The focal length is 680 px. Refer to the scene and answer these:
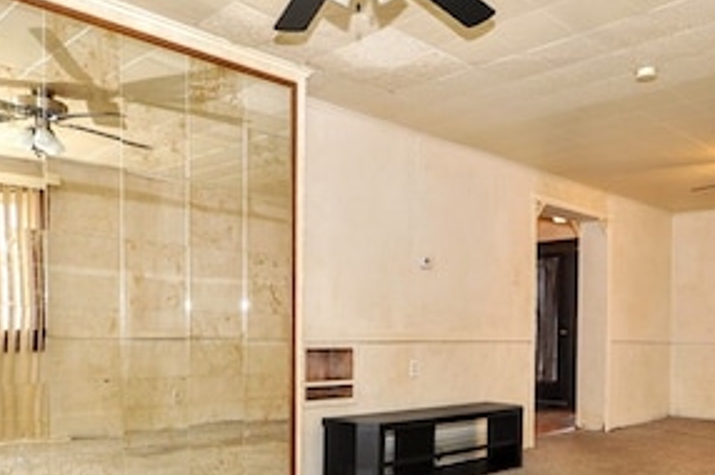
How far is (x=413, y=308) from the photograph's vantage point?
565cm

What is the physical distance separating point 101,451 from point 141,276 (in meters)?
0.94

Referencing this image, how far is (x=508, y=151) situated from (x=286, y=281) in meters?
2.88

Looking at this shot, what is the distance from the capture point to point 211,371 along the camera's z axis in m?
4.06

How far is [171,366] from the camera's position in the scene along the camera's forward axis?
3.90 meters

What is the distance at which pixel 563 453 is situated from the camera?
610 cm

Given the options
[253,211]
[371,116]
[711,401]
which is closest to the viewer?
[253,211]

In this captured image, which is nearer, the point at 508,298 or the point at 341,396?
the point at 341,396

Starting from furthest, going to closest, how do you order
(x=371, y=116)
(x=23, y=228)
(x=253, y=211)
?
1. (x=371, y=116)
2. (x=253, y=211)
3. (x=23, y=228)

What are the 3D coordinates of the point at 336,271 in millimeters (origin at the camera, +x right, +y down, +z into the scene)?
(-134, 279, 5138)

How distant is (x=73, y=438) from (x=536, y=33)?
10.7 ft

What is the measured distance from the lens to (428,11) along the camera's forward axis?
3.72 m

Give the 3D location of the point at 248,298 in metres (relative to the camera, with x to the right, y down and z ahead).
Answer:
(-0.64, 0.40, 4.27)

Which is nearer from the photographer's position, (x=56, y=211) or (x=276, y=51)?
(x=56, y=211)

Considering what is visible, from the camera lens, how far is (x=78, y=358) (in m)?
3.58

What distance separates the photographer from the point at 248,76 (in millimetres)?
4446

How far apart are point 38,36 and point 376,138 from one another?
2.54 m

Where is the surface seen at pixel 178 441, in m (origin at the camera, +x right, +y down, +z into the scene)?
(-0.99, 1.16, 3.85)

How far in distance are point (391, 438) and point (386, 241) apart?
161 centimetres

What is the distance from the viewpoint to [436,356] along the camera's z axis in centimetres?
580

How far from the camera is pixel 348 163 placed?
5.36 metres

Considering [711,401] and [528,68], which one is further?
[711,401]

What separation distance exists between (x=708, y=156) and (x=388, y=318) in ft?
11.1
